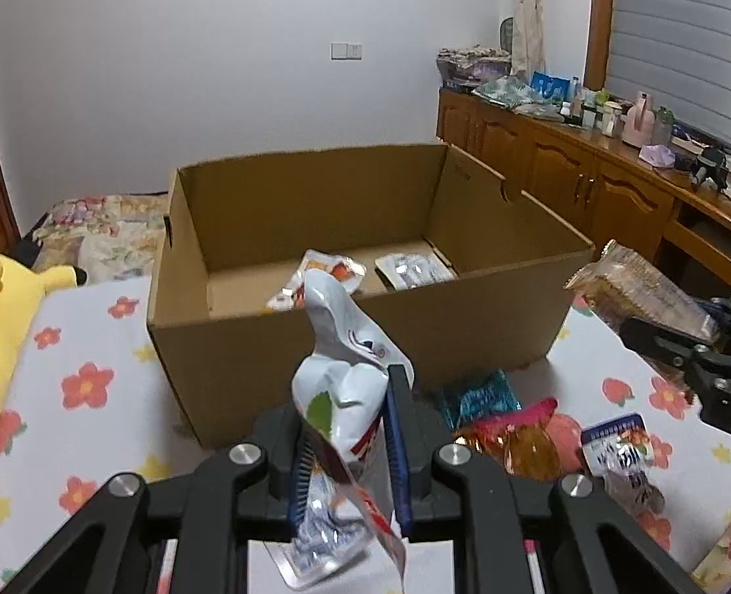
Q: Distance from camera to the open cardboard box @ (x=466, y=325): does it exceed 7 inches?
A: yes
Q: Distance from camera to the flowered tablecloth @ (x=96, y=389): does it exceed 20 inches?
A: no
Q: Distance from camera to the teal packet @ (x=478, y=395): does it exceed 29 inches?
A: no
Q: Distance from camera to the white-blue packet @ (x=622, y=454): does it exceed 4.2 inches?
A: yes
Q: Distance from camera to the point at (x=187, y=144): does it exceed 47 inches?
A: yes
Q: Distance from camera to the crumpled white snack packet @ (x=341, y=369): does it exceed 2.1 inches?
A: yes
